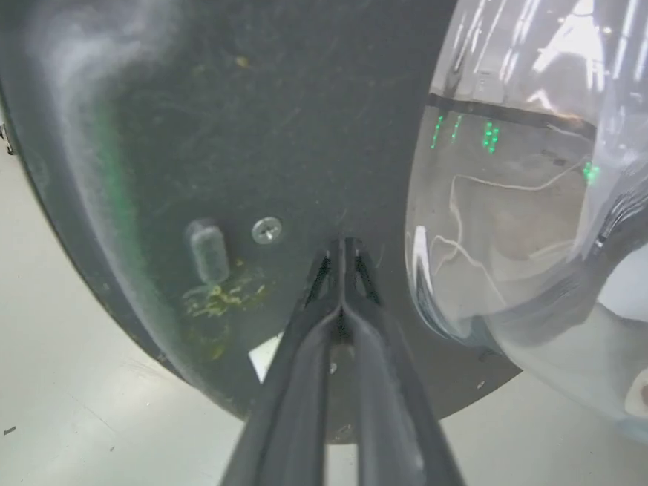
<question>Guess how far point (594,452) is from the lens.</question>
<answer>45.3 centimetres.</answer>
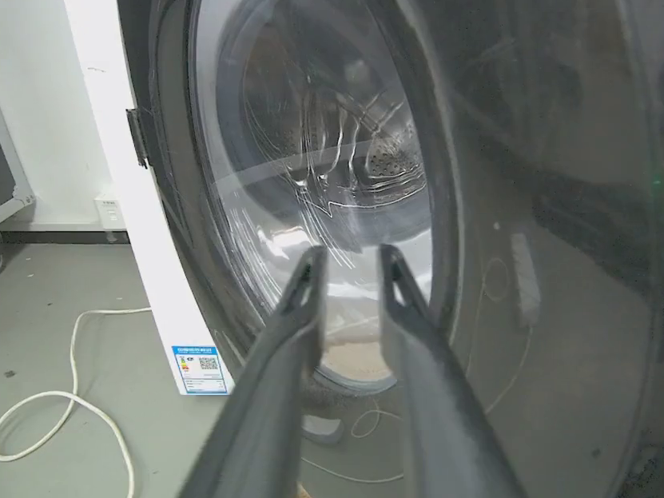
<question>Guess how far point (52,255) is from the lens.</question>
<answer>118.0 centimetres.</answer>
